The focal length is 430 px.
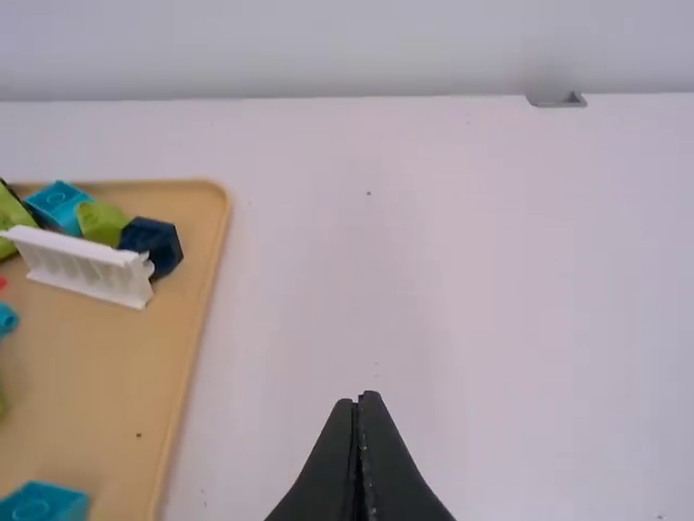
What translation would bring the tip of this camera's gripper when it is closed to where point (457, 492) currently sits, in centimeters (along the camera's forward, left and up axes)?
(12.3, -5.2, -8.3)

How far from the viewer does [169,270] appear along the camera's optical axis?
0.310m

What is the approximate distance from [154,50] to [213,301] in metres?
0.352

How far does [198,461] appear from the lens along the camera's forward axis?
22.7cm

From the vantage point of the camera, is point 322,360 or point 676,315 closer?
point 322,360

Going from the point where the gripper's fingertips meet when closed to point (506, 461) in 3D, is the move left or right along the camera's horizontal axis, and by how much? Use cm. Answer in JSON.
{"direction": "right", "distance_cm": 8.1}

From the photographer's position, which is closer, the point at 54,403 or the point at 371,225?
the point at 54,403

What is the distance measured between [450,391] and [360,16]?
407 millimetres

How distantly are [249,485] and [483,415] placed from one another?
0.442 ft

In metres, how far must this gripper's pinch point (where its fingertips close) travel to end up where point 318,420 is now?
0.159

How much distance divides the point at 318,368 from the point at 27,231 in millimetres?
220

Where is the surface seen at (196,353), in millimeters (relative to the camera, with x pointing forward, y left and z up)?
(271, 103, -57)

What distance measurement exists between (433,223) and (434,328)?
103 millimetres

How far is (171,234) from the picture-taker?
0.977 ft

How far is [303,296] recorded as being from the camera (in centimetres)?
30.1

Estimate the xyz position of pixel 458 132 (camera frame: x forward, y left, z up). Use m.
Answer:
(0.443, -0.107, 0.138)

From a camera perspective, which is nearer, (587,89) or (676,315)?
(676,315)

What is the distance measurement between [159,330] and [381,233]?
0.580ft

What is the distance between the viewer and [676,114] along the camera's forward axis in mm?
473

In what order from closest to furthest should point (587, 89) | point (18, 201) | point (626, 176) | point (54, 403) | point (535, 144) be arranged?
1. point (54, 403)
2. point (18, 201)
3. point (626, 176)
4. point (535, 144)
5. point (587, 89)

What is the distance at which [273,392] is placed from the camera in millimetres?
254

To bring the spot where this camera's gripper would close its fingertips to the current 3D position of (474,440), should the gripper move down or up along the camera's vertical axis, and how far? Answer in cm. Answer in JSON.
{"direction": "down", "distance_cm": 6.4}

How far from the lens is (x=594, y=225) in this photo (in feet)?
1.150

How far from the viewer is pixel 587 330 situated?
0.283 m

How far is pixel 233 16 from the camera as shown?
1.503 feet

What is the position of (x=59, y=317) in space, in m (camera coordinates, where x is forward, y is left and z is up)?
(0.286, 0.203, -0.036)

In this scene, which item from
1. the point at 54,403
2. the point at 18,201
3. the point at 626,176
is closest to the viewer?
the point at 54,403
